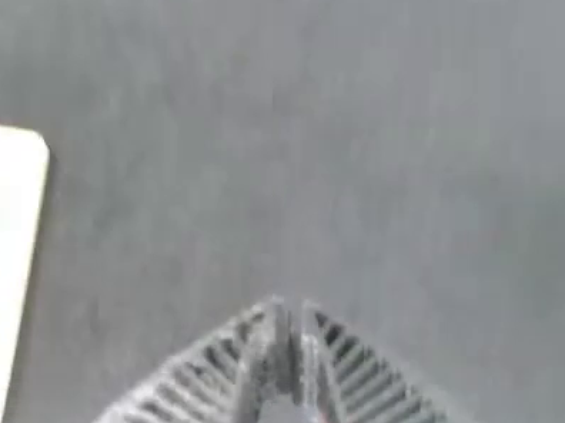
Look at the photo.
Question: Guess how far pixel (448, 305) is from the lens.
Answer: 12 inches.

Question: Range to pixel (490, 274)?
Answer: 12 inches.

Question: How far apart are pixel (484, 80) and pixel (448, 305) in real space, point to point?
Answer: 4 inches.

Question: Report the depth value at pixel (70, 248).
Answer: 11 inches.

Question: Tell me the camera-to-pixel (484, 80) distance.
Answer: 12 inches.

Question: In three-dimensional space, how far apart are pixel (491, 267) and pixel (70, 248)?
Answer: 8 inches.

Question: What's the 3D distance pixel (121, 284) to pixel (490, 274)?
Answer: 7 inches.

